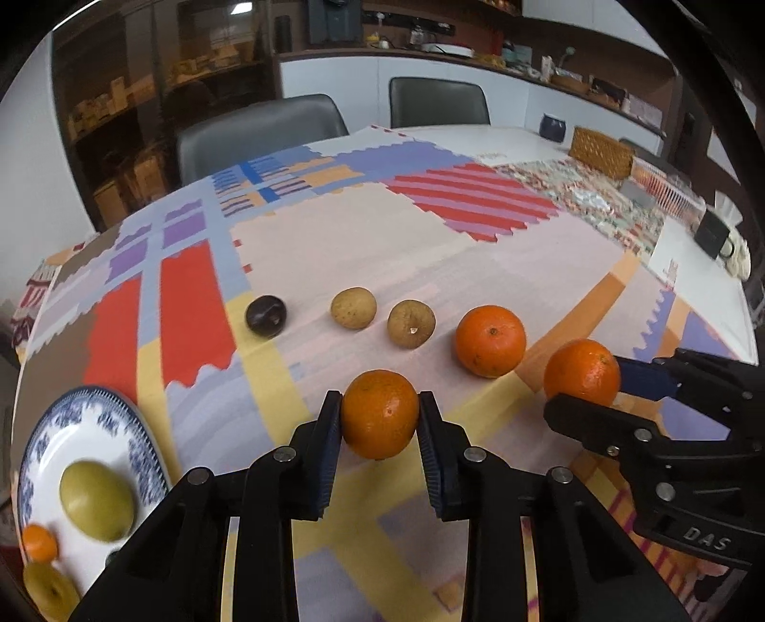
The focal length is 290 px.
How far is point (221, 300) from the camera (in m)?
0.207
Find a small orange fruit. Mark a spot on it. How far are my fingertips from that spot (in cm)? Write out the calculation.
Where the fingertips would meet: at (378, 402), depth ≈ 13.1 cm
Small orange fruit: at (381, 405), depth ≈ 10.4 cm
Forward = object depth - fingertip depth = 10.4 - 13.1 = -2.7 cm
Right of the fingertips ≈ 0.1 cm
Down from the fingertips ≈ -0.6 cm
Distance = sqrt(forward^2 + right^2 + down^2) = sqrt((-2.7)^2 + 0.1^2 + (-0.6)^2) = 2.8 cm
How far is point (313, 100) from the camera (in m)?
0.496
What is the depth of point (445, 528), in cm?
11.0
